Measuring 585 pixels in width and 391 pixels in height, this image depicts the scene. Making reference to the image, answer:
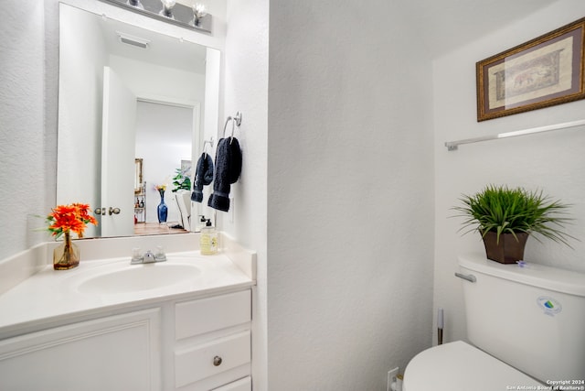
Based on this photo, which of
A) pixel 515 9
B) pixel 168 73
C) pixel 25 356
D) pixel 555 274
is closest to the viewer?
pixel 25 356

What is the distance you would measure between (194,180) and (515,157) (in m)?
1.67

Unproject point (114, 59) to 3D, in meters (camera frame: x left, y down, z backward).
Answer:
(0.94, -0.72, -1.25)

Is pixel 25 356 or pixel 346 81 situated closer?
pixel 25 356

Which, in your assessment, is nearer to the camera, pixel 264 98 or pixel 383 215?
pixel 264 98

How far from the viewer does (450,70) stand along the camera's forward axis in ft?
4.36

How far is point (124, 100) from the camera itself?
50.4 inches

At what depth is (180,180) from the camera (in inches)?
55.9

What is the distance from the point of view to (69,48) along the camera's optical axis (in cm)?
112

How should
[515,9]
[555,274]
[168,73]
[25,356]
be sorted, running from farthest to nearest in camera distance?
[168,73], [515,9], [555,274], [25,356]

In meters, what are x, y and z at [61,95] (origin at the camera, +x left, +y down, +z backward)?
(1.08, -0.47, -1.10)

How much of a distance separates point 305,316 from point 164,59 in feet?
5.11

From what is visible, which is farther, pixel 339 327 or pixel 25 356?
pixel 339 327

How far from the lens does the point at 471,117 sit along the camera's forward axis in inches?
49.3

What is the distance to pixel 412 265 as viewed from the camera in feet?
4.24

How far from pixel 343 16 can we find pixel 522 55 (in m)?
0.82

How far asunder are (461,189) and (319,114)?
2.98ft

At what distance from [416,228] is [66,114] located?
186 cm

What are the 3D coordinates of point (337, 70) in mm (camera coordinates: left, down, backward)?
(-198, -547, -1030)

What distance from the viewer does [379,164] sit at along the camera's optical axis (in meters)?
1.16

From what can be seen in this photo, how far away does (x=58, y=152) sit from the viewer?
1098 millimetres

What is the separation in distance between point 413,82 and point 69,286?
6.01 ft

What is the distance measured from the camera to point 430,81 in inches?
54.7
